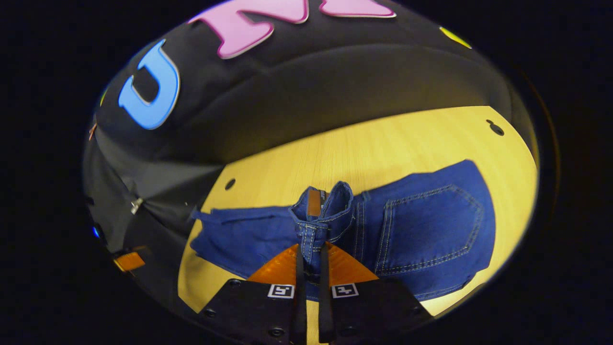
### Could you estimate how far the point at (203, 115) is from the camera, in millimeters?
Around 359 mm.

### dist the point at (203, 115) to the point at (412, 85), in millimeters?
Around 625 mm.

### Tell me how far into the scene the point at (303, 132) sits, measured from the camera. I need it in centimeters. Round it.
Around 49 cm.

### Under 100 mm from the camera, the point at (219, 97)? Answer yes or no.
No.

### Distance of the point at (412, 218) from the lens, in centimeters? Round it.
Around 15 cm.

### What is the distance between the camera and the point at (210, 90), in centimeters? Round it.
Around 28 cm.

